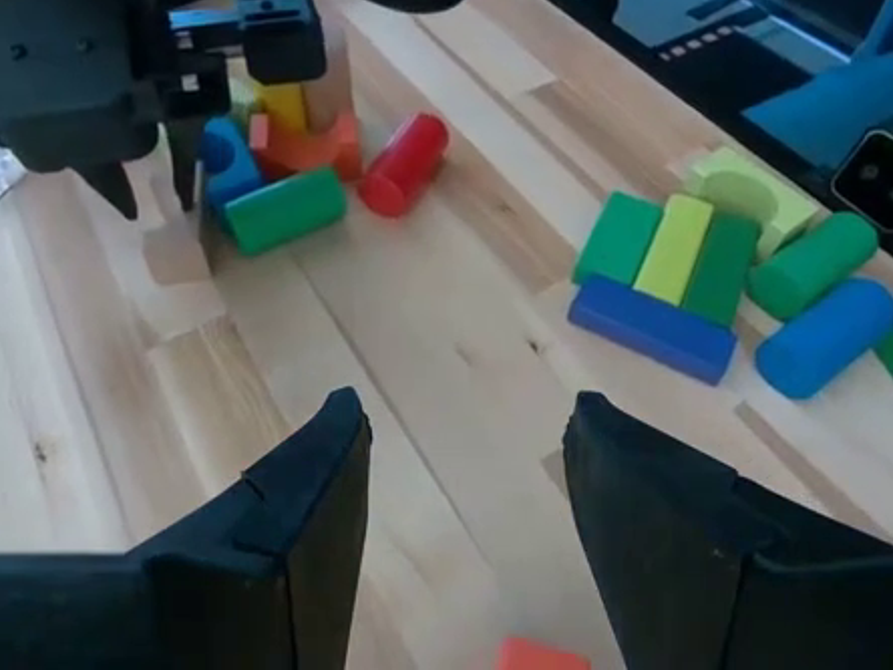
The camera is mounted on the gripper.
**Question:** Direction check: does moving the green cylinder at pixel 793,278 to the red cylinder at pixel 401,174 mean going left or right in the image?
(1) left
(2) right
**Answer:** 1

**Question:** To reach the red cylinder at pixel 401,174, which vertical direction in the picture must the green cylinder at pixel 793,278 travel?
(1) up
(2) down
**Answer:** 1

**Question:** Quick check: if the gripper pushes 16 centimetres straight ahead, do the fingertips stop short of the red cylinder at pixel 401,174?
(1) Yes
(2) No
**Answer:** 1

